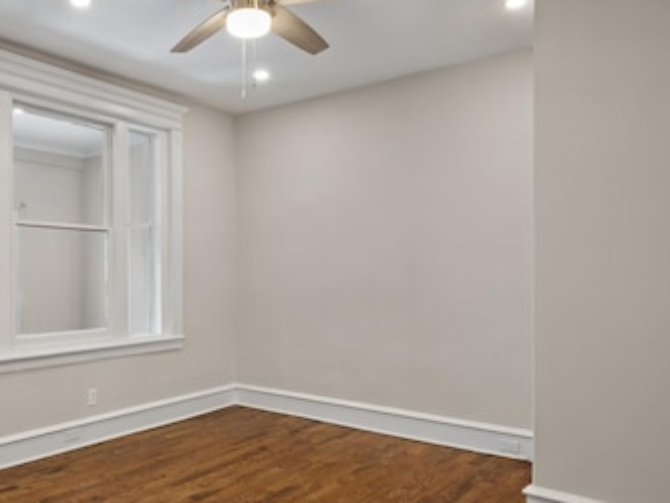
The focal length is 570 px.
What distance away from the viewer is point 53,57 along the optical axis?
3.83 metres

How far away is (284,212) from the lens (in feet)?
17.2

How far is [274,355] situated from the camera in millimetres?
5282

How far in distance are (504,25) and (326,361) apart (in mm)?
2836

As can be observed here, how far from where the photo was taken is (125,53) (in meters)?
3.87

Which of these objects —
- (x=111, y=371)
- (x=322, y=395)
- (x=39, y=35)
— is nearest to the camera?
(x=39, y=35)

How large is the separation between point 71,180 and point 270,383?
2.60 metres

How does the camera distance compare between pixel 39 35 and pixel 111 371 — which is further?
pixel 111 371

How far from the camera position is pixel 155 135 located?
4.85 meters

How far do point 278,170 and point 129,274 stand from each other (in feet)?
5.50

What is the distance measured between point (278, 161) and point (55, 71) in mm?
2116

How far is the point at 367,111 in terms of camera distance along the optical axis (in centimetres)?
487

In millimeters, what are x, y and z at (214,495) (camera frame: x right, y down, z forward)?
(-706, 1411, 3165)

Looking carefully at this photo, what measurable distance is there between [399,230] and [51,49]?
2.91 meters

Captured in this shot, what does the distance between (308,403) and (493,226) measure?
84.1 inches

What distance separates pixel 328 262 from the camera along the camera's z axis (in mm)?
5030

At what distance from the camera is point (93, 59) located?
395cm

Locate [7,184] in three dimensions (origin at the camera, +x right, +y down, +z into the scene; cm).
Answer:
(-221, -46, 352)

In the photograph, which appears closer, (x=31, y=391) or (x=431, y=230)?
(x=31, y=391)

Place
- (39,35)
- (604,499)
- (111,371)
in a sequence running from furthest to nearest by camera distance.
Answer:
1. (111,371)
2. (39,35)
3. (604,499)

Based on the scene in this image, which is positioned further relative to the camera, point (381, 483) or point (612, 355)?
point (381, 483)

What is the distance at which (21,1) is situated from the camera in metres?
3.01

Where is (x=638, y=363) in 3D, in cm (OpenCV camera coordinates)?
(134, 52, 289)
